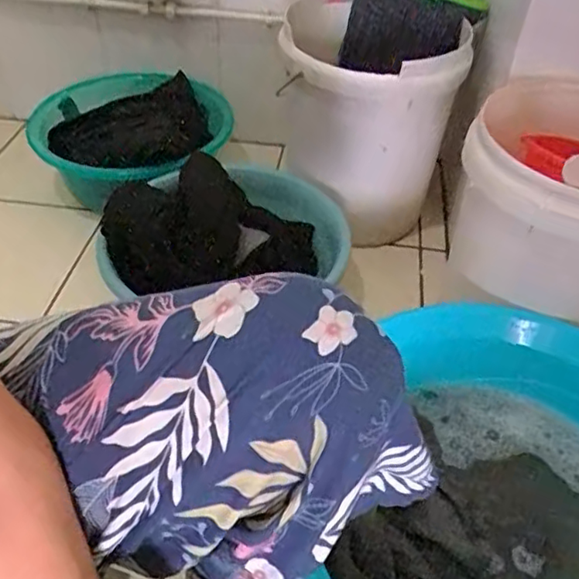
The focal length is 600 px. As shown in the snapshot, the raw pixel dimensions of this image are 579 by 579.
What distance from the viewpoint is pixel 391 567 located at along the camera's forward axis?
1.972 feet

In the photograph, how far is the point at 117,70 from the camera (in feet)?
4.208

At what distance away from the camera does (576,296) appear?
31.28 inches

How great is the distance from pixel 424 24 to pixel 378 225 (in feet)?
1.213

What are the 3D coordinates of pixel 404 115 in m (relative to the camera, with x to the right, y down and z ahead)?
(0.176, -0.266, 0.910)

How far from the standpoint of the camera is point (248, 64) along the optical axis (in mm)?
1188

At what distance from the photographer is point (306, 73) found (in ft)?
3.062

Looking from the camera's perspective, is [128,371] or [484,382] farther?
[484,382]

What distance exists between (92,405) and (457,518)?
486 millimetres

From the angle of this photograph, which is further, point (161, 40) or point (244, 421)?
point (161, 40)

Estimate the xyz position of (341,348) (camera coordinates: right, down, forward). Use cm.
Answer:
(2.8, 3.1, 31.6)

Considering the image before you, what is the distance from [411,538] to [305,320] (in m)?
0.405

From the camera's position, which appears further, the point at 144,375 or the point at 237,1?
the point at 237,1

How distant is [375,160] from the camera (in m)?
1.027

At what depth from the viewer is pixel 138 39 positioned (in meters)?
1.249

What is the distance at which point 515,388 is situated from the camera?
81.3 cm

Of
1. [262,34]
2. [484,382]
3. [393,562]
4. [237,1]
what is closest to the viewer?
[393,562]

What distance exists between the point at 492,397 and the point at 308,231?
16.31 inches

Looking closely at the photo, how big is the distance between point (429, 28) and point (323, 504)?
3.130 feet

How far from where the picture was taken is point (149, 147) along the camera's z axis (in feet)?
4.133

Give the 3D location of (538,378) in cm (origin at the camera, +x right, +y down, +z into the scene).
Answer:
(33.2, 11.9, 79.3)

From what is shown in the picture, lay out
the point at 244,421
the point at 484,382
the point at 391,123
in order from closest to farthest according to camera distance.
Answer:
the point at 244,421, the point at 484,382, the point at 391,123

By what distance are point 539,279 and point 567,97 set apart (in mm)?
317
